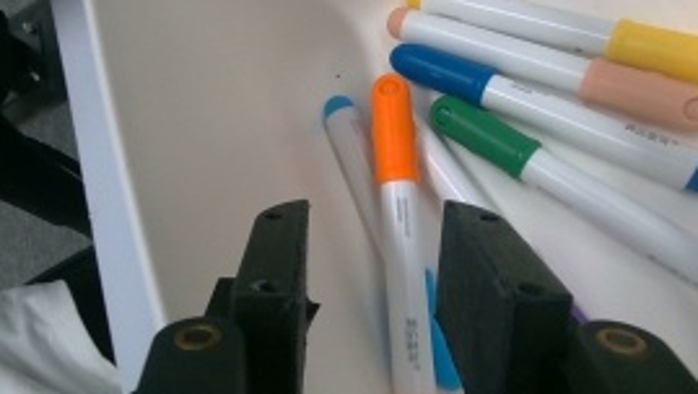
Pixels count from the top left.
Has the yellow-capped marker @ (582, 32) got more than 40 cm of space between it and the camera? no
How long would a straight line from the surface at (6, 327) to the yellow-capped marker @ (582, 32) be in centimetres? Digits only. 41.2
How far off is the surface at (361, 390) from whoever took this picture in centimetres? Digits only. 19.8
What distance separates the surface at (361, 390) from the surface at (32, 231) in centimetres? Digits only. 121.2
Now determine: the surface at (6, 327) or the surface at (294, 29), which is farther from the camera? surface at (6, 327)
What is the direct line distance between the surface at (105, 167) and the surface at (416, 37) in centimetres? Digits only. 18.5
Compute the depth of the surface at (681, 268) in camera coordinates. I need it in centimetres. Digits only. 20.2
